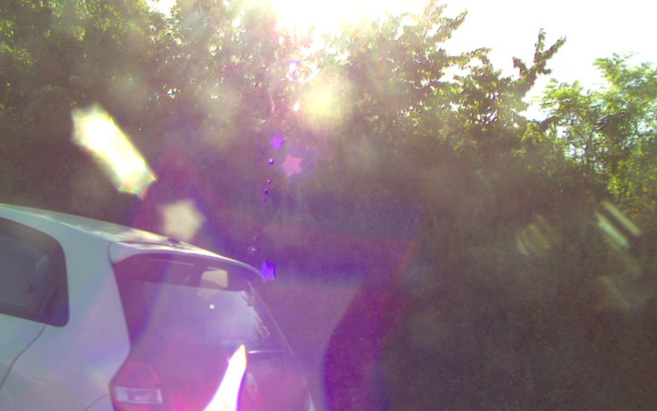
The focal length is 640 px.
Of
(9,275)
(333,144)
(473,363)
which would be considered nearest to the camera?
(9,275)

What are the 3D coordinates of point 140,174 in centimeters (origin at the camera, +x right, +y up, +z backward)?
(-262, 42, -873)

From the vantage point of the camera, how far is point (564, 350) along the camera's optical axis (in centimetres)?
505

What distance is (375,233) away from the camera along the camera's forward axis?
6269mm

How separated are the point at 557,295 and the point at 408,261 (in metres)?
1.19

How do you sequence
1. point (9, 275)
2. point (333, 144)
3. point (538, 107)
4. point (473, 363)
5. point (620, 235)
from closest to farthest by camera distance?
point (9, 275) → point (473, 363) → point (620, 235) → point (333, 144) → point (538, 107)

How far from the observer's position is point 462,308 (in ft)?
17.9

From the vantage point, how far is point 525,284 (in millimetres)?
5302

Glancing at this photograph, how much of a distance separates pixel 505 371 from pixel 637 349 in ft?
3.04

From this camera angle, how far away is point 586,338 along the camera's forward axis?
5121mm

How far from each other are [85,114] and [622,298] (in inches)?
249

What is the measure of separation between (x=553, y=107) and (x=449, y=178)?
2876 millimetres

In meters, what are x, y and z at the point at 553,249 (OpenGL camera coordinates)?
(1.94, -0.38, -5.88)

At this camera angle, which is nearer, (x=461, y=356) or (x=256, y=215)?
(x=461, y=356)

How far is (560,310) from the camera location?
17.0 feet

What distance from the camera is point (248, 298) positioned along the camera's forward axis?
3.23 m

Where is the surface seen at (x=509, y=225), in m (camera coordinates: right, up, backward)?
(1.81, -0.20, -6.76)

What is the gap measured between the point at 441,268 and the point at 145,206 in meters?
3.85

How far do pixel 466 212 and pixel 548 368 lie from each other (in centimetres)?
235

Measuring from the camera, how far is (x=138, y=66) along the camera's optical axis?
35.8 feet

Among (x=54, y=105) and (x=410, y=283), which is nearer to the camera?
(x=410, y=283)

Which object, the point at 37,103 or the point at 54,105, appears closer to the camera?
the point at 54,105

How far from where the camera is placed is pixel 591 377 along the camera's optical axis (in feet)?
16.4
